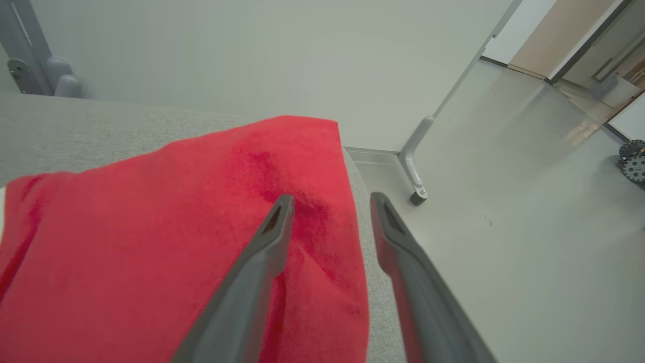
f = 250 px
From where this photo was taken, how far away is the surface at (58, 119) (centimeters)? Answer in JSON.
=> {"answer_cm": 23.3}
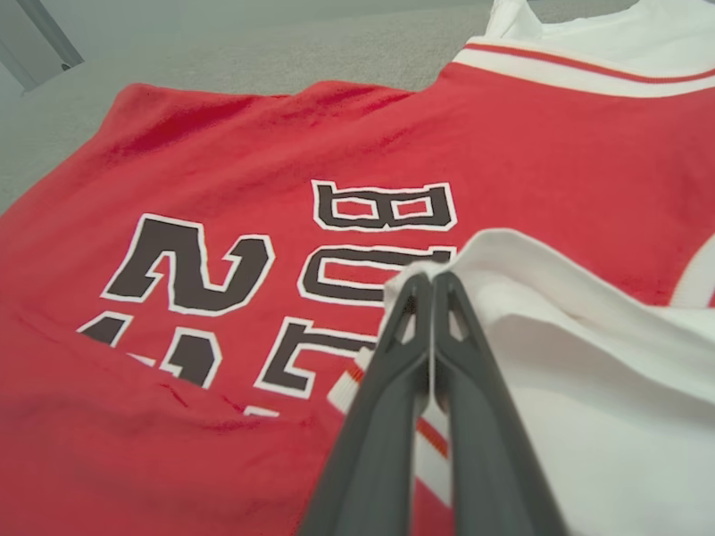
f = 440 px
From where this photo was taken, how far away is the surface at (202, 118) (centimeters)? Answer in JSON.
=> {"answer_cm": 26.4}
